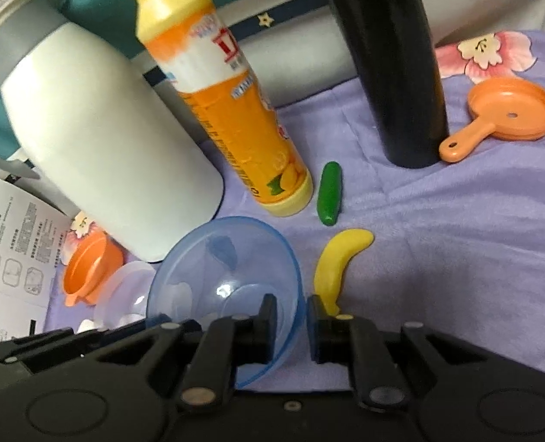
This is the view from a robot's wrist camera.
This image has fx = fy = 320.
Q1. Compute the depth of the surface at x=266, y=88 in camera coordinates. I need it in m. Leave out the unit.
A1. 0.352

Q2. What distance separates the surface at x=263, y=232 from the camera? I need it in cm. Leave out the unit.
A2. 17.2

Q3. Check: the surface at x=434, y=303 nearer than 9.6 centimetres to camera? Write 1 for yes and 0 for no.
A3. 0

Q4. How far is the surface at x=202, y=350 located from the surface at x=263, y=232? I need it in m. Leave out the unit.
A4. 0.102

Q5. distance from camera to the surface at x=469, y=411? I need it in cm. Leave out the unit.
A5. 4.4

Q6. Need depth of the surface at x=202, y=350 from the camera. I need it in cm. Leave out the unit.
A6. 7.4

